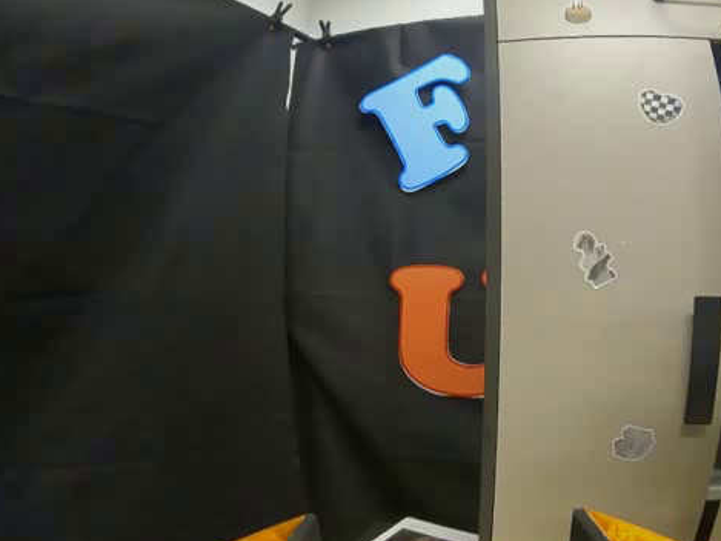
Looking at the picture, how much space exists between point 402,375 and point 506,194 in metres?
0.668

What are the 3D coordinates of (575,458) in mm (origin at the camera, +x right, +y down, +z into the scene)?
(228, 232, 458)

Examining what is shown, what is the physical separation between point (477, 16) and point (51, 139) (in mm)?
966

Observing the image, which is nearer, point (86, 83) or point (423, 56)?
point (86, 83)

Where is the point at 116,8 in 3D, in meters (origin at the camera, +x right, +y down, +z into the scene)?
(-0.483, -0.554, 0.712)

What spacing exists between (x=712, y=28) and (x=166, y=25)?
92.3 centimetres

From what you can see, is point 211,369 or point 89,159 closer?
point 89,159

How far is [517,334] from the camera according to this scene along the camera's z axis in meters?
0.485

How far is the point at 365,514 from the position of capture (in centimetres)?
107.7

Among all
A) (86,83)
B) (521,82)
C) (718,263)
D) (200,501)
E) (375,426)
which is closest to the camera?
(718,263)

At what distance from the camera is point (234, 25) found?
96.3 cm

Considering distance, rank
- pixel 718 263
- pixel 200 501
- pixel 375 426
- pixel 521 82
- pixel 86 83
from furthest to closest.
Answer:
pixel 375 426 > pixel 200 501 > pixel 86 83 > pixel 521 82 > pixel 718 263

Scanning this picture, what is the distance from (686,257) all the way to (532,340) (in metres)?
0.189

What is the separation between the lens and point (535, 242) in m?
0.478

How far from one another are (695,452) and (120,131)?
39.82 inches

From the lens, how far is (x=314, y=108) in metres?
1.173

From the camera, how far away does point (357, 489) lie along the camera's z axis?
108.4 centimetres

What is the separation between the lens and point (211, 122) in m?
0.951

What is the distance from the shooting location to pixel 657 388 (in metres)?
0.421

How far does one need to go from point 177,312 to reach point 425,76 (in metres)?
0.797

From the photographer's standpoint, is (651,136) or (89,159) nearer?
(651,136)

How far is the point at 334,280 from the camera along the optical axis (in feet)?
3.674

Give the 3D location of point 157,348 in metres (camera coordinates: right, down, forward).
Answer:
(-0.381, 0.152, 0.849)
